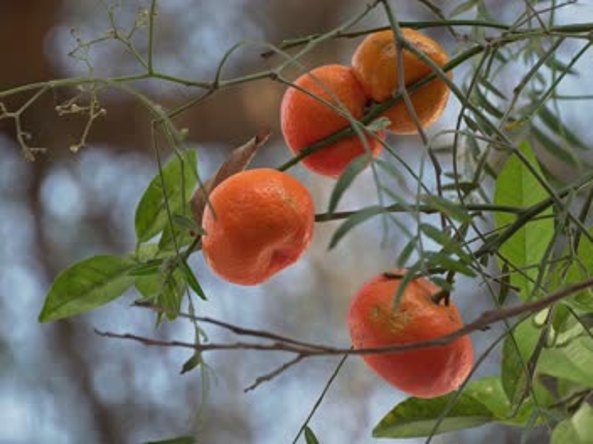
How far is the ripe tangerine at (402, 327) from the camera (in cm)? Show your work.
Endpoints: (350, 337), (470, 337)
Physical size ≈ 5.4 cm
Apparent size = 470 − 350 = 120 px
Focal length ≈ 2470 px
Depth = focal length × physical size ÷ apparent size = 2470 × 5.4 ÷ 120 = 111.2 cm
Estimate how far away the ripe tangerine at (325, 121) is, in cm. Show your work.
Endpoints: (298, 77), (345, 168)
Physical size ≈ 4.9 cm
Apparent size = √((345 − 298)² + (168 − 77)²) = 102 px
Depth = focal length × physical size ÷ apparent size = 2470 × 4.9 ÷ 102 = 118.7 cm
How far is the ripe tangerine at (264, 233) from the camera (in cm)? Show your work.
Endpoints: (258, 168), (258, 285)
Physical size ≈ 5.4 cm
Apparent size = 285 − 168 = 117 px
Depth = focal length × physical size ÷ apparent size = 2470 × 5.4 ÷ 117 = 114.0 cm
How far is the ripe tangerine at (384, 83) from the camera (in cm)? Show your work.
Endpoints: (401, 28), (401, 134)
Physical size ≈ 5.1 cm
Apparent size = 134 − 28 = 106 px
Depth = focal length × physical size ÷ apparent size = 2470 × 5.1 ÷ 106 = 118.8 cm
